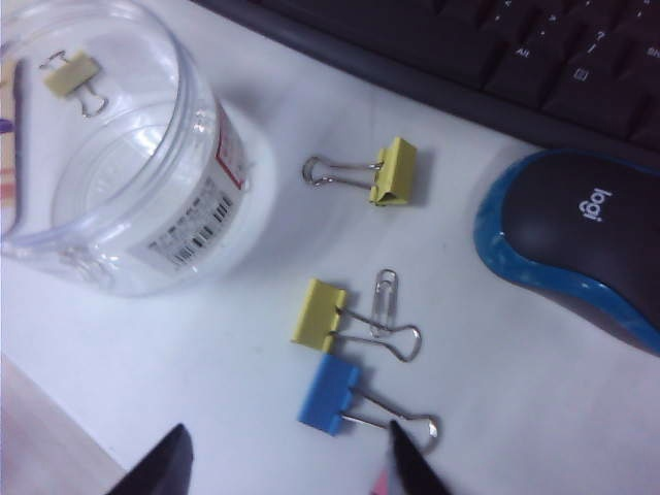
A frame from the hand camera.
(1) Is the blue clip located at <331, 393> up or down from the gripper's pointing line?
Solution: down
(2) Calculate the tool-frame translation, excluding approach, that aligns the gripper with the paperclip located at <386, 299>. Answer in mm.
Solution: right: 27; down: 33
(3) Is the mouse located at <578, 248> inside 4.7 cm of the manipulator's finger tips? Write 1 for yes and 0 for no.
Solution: 0
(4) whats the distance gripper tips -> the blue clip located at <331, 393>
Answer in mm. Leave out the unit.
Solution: 78
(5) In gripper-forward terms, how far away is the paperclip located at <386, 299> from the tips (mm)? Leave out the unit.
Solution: 85
